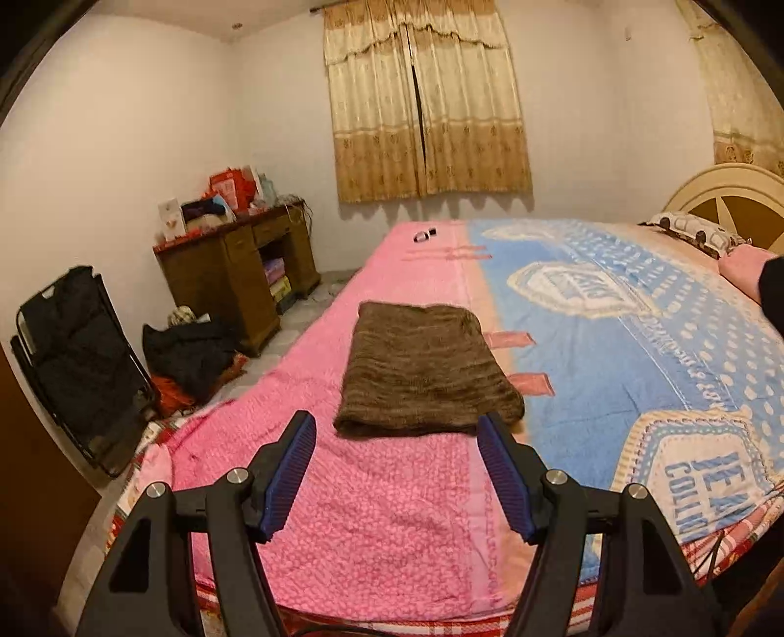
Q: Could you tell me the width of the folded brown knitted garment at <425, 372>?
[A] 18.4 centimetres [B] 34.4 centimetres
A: A
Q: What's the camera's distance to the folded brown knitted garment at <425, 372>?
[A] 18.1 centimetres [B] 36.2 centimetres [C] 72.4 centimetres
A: B
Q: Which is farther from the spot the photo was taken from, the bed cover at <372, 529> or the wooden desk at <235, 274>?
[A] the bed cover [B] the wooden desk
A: B
